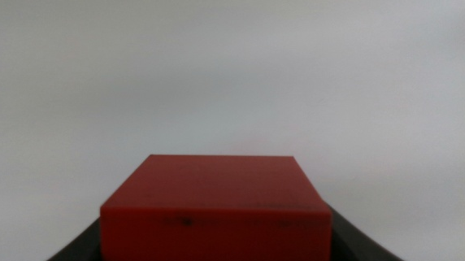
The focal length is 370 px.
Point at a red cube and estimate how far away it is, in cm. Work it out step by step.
Pixel: (207, 213)
Edges: (101, 214), (330, 214)
Size in the image = 330 − 101 = 229 px
Physical size ≈ 5.5 cm
Depth = focal length × physical size ÷ size in the image = 370 × 5.5 ÷ 229 = 8.9 cm
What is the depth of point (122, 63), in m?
0.256
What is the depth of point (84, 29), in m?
0.259
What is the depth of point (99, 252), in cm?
8.6
